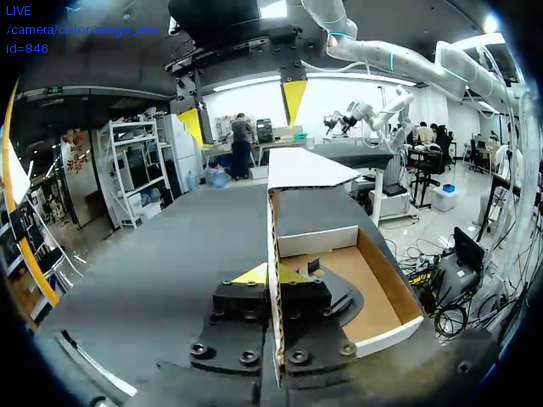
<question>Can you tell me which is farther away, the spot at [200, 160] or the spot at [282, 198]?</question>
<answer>The spot at [200, 160].</answer>
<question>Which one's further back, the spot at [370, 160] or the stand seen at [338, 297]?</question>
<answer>The spot at [370, 160].</answer>
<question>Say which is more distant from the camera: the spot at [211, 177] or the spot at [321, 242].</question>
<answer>The spot at [211, 177].</answer>
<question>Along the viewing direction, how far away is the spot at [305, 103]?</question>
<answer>Around 4.24 m.</answer>
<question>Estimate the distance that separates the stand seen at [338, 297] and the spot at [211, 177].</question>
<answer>Around 4.03 m.</answer>
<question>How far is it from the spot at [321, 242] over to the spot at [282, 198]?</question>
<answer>Around 0.30 m.</answer>
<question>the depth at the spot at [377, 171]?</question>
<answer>Around 1.31 m.</answer>
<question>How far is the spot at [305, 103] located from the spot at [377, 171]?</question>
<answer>Around 3.74 m.</answer>
